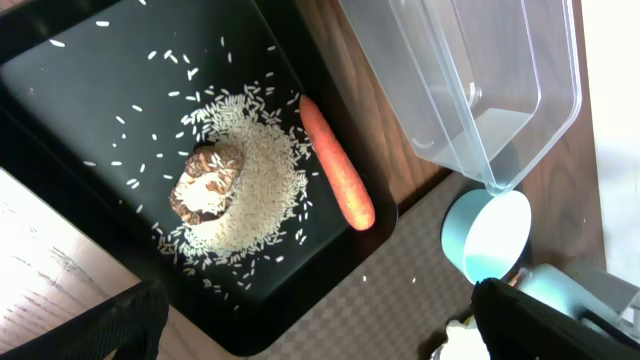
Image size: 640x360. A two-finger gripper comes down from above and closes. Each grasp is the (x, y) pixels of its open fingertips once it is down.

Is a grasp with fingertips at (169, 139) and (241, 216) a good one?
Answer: Yes

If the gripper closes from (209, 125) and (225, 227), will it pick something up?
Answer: Yes

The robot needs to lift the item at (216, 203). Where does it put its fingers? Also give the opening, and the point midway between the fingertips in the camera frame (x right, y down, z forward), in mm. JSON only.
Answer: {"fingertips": [[211, 129], [226, 224]], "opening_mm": 77, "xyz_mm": [-79, -1, 249]}

